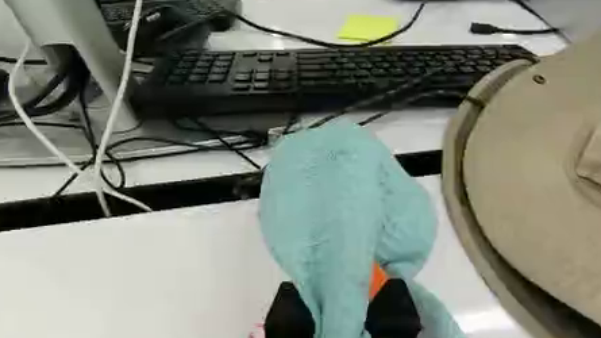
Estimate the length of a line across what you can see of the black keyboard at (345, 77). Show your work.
Real size: about 33.8 cm
Edge pixels: (141, 84), (486, 73)
Size in pixels = sqrt((486 - 141)^2 + (84 - 73)^2) = 345 px
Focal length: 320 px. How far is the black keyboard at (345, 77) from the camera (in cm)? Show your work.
Distance = focal length * real size / size in pixels = 320 * 33.8 / 345 = 31.4 cm
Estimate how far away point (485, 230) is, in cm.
22.8
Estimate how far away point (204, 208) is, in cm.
25.4
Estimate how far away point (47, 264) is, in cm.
21.7
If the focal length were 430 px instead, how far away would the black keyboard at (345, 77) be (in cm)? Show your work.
Distance = focal length * real size / size in pixels = 430 * 33.8 / 345 = 42.1 cm
